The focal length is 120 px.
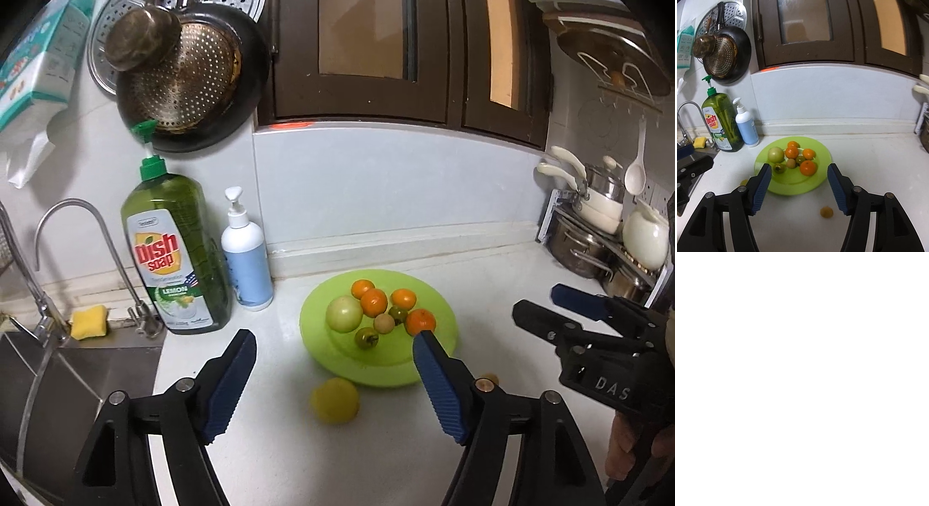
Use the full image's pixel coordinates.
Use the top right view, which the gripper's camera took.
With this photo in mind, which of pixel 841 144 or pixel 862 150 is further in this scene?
pixel 841 144

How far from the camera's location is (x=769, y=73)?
359mm

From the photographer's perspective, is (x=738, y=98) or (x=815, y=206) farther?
(x=738, y=98)

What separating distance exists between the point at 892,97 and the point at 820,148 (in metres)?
0.34

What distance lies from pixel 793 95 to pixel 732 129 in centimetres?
24.5

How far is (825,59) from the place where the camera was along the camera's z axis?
0.38 metres

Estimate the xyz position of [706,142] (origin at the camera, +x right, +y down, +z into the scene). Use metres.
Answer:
(-0.506, 0.078, 0.470)

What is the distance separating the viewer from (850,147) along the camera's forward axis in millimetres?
378

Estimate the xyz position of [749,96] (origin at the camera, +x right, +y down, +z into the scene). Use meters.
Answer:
(-0.200, -0.112, 0.407)

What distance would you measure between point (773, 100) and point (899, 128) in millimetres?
538

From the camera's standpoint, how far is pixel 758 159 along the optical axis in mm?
336

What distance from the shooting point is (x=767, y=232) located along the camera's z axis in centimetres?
16.7

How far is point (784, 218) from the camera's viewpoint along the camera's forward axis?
200 millimetres

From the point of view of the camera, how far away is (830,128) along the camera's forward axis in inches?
17.17

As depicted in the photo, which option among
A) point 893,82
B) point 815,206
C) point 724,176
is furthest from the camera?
point 893,82

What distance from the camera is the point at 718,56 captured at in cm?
27.6

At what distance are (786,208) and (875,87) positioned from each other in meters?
0.45
